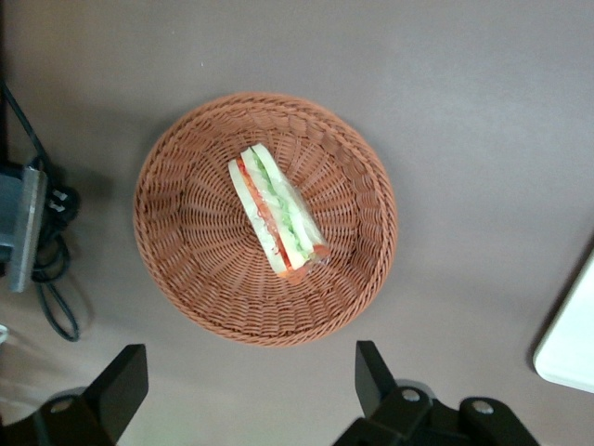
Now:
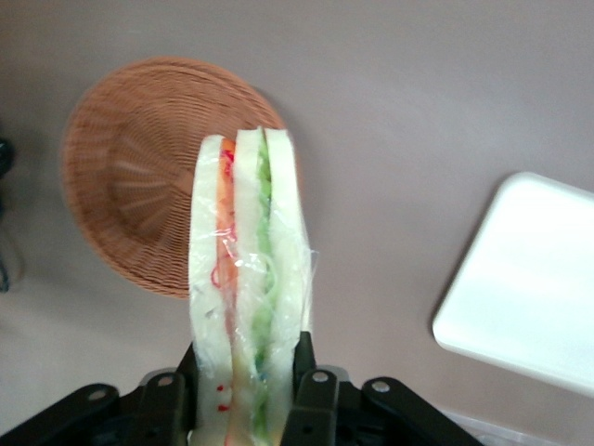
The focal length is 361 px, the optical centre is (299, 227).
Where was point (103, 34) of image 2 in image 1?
[170, 70]
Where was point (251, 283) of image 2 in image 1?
moved
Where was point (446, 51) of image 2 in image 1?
[558, 60]
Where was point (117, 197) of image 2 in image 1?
[190, 241]
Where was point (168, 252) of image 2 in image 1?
[245, 295]
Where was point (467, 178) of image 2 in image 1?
[577, 200]
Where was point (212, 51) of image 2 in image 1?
[289, 79]
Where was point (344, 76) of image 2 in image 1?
[438, 97]
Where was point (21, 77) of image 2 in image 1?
[86, 121]
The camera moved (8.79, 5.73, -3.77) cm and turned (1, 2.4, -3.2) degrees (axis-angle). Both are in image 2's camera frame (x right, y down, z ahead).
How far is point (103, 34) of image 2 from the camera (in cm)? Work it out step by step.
Match in image 1: (170, 70)
Lens distortion: small
With the camera's turn undone = (170, 70) rotated by (-1, -2.4, 3.2) degrees = (163, 68)
Shift in x = 163 - 103 = 60 px
Pixels from centre = 163 - 299 = -136 px
Depth = (focal length · move right - pixels from centre · move ahead) / shift = (361 · 8.79 - (-136) · (-3.77)) / 60 = (3173.19 - 512.72) / 60 = 2660.47 / 60 = 44.3 cm
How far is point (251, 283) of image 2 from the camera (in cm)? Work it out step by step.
Match in image 1: it moved, so can't triangulate
Depth by eye ≈ 12.1 cm
